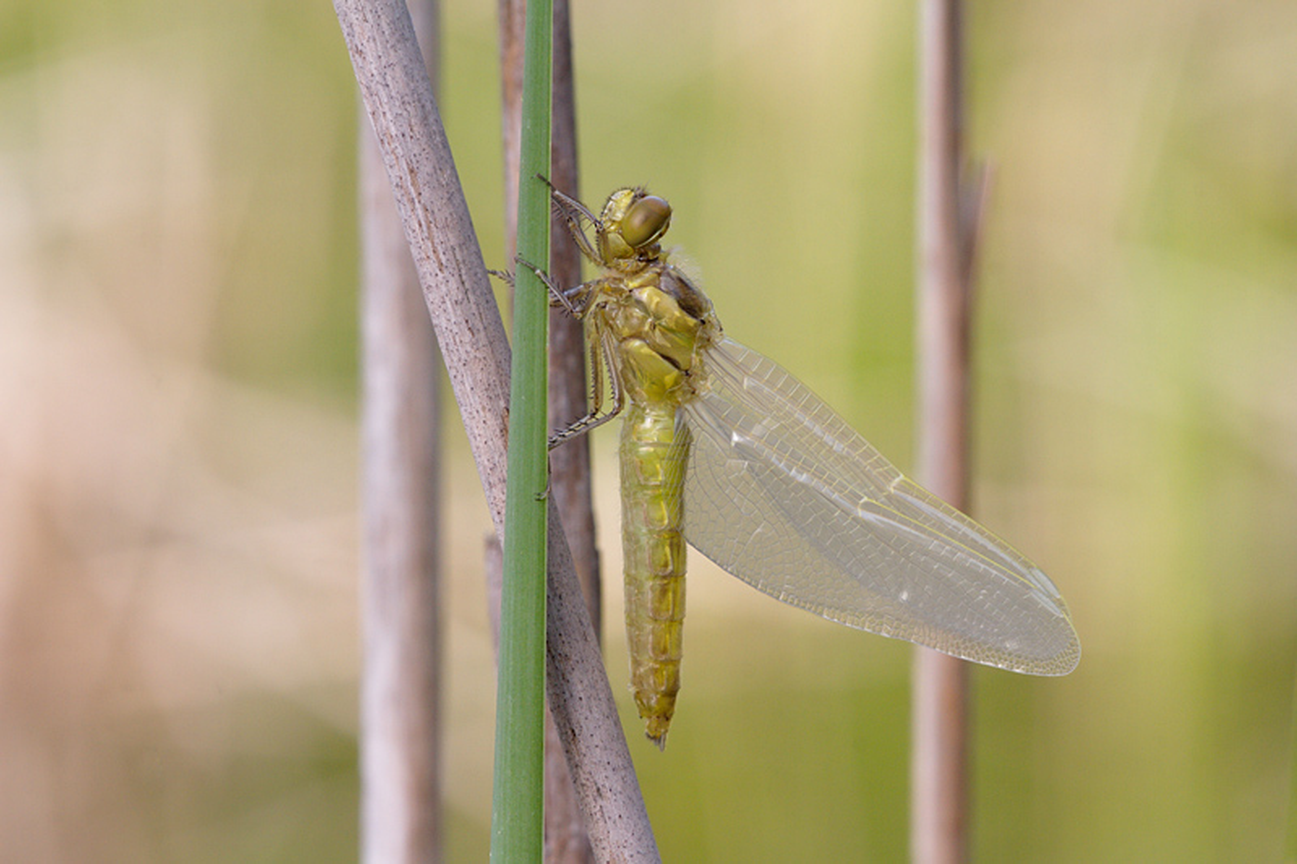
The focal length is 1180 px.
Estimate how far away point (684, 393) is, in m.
0.102
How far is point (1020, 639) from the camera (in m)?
0.094
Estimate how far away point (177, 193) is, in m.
0.138
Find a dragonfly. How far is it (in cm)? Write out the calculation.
Location: (770, 482)
Edges: (542, 278), (1067, 671)
Span in pixels = sqrt((1067 - 542)^2 + (671 - 278)^2) = 656 px
Physical span ≈ 5.5 cm
Depth = focal length * physical span / span in pixels = 1180 * 5.5 / 656 = 9.9 cm
